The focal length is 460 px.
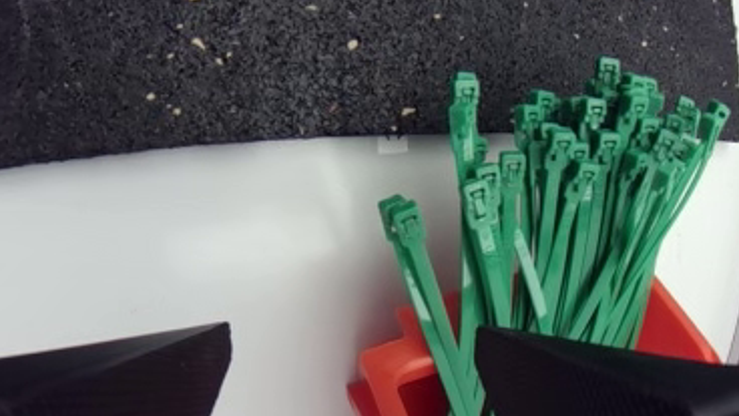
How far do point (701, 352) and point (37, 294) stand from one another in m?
0.303

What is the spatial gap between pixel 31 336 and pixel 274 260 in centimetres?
13.2

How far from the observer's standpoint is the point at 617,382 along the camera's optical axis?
0.184 feet

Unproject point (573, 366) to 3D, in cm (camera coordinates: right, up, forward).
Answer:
(3.5, -2.7, 6.8)

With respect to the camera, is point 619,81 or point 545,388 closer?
point 545,388

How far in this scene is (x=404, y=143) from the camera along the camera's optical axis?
214mm

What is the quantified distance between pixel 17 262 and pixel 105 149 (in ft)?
0.247

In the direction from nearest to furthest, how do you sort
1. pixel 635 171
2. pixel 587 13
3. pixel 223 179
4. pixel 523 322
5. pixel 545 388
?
pixel 545 388, pixel 635 171, pixel 523 322, pixel 223 179, pixel 587 13

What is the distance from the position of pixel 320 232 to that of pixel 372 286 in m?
0.038

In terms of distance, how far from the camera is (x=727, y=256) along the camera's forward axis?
32.5 cm

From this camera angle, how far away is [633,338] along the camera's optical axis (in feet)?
0.598

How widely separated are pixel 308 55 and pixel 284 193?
0.062m

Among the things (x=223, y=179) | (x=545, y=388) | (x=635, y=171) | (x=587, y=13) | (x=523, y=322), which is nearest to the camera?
(x=545, y=388)

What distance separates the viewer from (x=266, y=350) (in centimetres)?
21.1

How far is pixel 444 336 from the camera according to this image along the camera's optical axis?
0.153 m

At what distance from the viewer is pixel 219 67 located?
17.3 centimetres

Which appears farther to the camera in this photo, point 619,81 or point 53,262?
point 53,262

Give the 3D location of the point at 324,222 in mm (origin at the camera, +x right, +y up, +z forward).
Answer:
(-21, -6, 209)

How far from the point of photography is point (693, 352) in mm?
156

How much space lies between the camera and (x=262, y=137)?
18.3 cm

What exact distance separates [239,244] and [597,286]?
5.90 inches

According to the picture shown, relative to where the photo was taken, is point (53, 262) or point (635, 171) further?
point (53, 262)

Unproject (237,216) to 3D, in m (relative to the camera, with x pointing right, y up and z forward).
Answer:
(-0.058, -0.003, 0.197)
